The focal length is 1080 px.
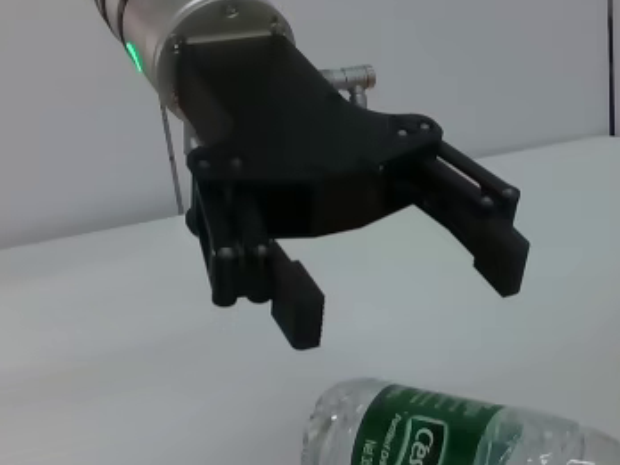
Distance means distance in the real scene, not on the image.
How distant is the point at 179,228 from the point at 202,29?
1.631 feet

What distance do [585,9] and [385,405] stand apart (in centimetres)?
59.6

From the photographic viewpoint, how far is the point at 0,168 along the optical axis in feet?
2.841

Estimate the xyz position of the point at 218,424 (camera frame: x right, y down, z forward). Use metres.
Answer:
(-0.048, 0.101, 0.573)

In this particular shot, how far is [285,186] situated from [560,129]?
700 millimetres

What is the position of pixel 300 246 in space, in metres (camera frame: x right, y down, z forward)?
(-0.007, 0.011, 0.803)

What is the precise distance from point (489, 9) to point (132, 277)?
15.05 inches

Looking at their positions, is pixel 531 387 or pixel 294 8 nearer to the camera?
pixel 531 387

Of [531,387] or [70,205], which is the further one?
[70,205]

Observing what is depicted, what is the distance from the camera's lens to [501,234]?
0.329 m

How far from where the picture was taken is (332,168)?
32.4cm

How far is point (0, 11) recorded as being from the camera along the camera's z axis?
0.825 metres

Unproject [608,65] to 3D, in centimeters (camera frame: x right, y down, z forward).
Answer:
(27.0, -15.2, 96.1)

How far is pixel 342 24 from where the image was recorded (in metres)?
0.896

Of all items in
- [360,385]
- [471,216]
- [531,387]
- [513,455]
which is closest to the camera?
[471,216]

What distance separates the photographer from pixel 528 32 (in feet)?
3.065

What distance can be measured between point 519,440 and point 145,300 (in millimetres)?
375

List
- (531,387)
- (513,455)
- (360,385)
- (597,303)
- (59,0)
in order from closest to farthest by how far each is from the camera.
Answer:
(513,455)
(360,385)
(531,387)
(597,303)
(59,0)

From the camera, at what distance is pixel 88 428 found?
1.921 feet

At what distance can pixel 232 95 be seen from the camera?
1.161 feet

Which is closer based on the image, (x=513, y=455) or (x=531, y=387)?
(x=513, y=455)

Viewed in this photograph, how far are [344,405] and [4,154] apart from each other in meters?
0.493

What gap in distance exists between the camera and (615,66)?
96.0 centimetres
